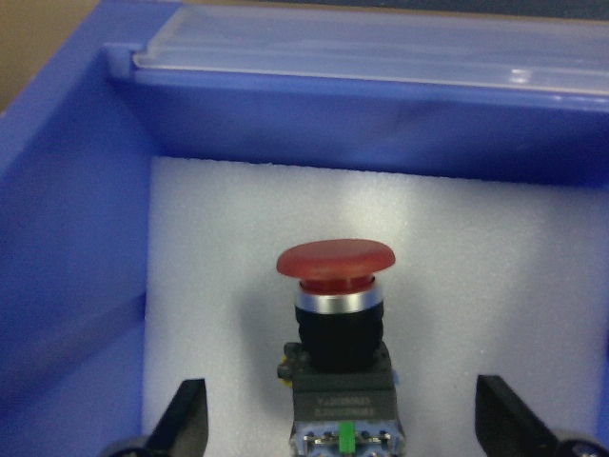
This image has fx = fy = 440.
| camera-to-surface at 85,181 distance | 124 mm |
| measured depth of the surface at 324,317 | 139 mm |
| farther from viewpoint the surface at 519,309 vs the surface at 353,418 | the surface at 519,309 |
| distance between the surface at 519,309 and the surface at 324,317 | 80 mm |
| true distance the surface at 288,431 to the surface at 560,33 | 172 mm |
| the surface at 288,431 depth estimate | 176 mm |
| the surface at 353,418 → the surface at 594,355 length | 99 mm |
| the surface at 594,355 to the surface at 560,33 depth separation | 25 mm |
